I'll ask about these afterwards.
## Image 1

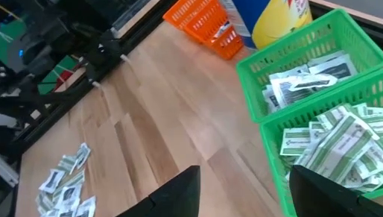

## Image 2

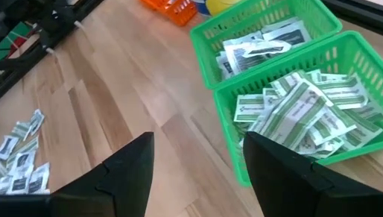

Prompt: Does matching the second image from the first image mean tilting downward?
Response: yes

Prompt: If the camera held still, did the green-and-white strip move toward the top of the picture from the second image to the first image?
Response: no

